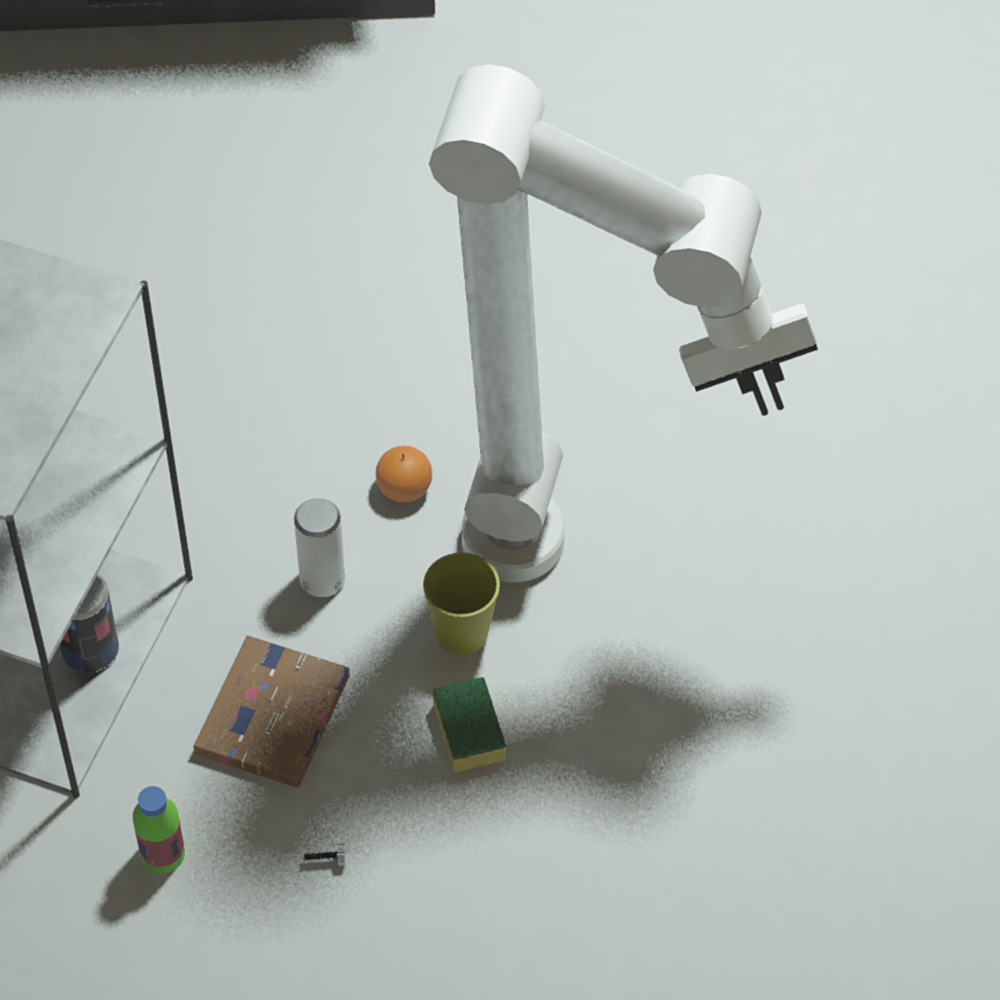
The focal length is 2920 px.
**Camera-to-cup seen at (461, 600) range?
[1] 2.3 metres
[2] 3.3 metres
[3] 4.9 metres
[4] 1.5 metres**
[2]

**The can seen at (92, 632) to the sponge seen at (469, 724), how far?
[1] 0.2 metres
[2] 0.4 metres
[3] 0.1 metres**
[2]

**Any idea how far the cup seen at (461, 600) is from the bottle seen at (158, 831)?
[1] 0.5 metres
[2] 0.3 metres**
[1]

**Is the distance from the camera to the sponge seen at (469, 724) greater than the distance to the spot at (520, 64)?
[1] Yes
[2] No**
[2]

**How far away does the can seen at (92, 632) sit from the point where this was shot?
[1] 2.0 metres
[2] 3.2 metres**
[2]

